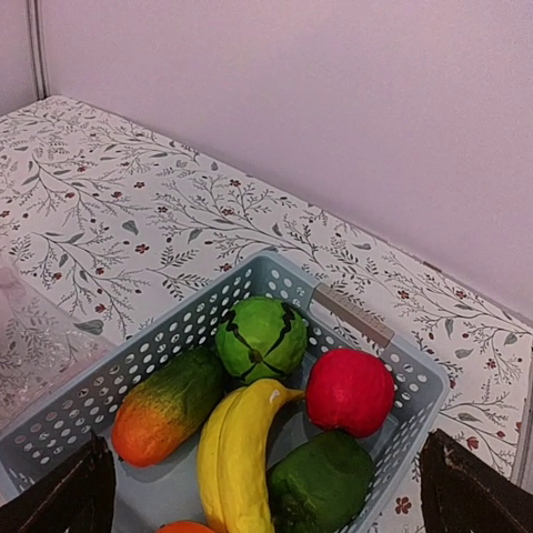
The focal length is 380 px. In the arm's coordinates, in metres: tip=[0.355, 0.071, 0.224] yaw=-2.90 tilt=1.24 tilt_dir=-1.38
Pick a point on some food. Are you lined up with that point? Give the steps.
Food: pixel (164, 410)
Going straight down, the gripper lands at: (231, 521)
Gap right in the picture ≈ -0.051 m
Gap up in the picture ≈ 0.078 m
Picture right, in the arm's axes = (cos(yaw), sin(yaw)) = (cos(-2.90), sin(-2.90)) = (-0.971, -0.239)
Picture up, in the arm's axes = (-sin(yaw), cos(yaw)) = (0.239, -0.971)
Move = gap right * picture right + gap up * picture up = -0.051 * (-0.971, -0.239) + 0.078 * (0.239, -0.971) = (0.068, -0.064) m
Goal = tip + move = (0.355, 0.071) + (0.068, -0.064) = (0.423, 0.007) m
Distance to move = sqrt(0.068^2 + (-0.064)^2) = 0.093 m
Lined up (within 0.02 m)? 0.093 >= 0.02, so no
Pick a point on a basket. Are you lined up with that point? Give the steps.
Basket: pixel (157, 494)
Going straight down, the gripper lands at: (231, 521)
Gap right in the picture ≈ -0.057 m
Gap up in the picture ≈ 0.024 m
Picture right, in the arm's axes = (cos(yaw), sin(yaw)) = (cos(-2.90), sin(-2.90)) = (-0.971, -0.239)
Picture up, in the arm's axes = (-sin(yaw), cos(yaw)) = (0.239, -0.971)
Move = gap right * picture right + gap up * picture up = -0.057 * (-0.971, -0.239) + 0.024 * (0.239, -0.971) = (0.061, -0.010) m
Goal = tip + move = (0.355, 0.071) + (0.061, -0.010) = (0.416, 0.061) m
Distance to move = sqrt(0.061^2 + (-0.010)^2) = 0.062 m
Lined up (within 0.02 m)? 0.062 >= 0.02, so no
